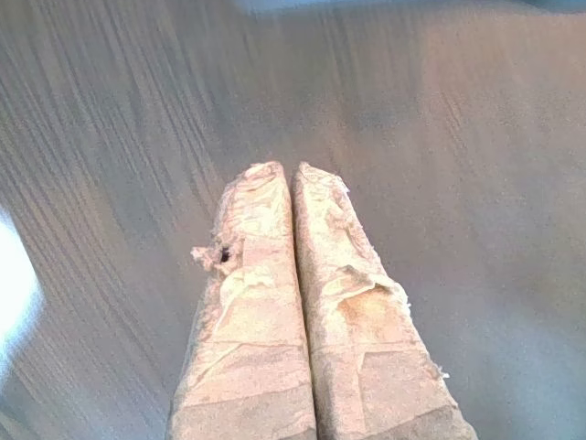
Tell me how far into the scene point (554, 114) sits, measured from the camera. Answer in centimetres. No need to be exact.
Its depth is about 73 centimetres.

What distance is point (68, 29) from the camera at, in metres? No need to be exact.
About 0.49 metres.

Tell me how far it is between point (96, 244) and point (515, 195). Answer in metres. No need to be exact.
Roughly 0.51 metres in a straight line.

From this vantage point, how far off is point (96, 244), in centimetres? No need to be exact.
57 centimetres, roughly.

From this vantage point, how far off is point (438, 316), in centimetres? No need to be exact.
The depth is 78 centimetres.

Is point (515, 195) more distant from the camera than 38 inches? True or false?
False

